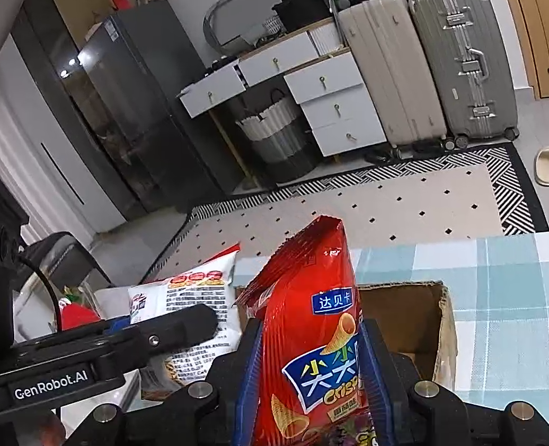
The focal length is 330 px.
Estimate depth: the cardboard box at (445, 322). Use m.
around 0.19 meters

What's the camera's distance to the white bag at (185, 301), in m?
around 0.19 meters

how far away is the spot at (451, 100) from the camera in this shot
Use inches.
around 61 inches

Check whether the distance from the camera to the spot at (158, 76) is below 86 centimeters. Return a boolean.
false

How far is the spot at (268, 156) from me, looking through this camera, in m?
around 2.22 meters

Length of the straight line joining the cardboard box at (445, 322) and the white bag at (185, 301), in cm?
around 17 centimeters

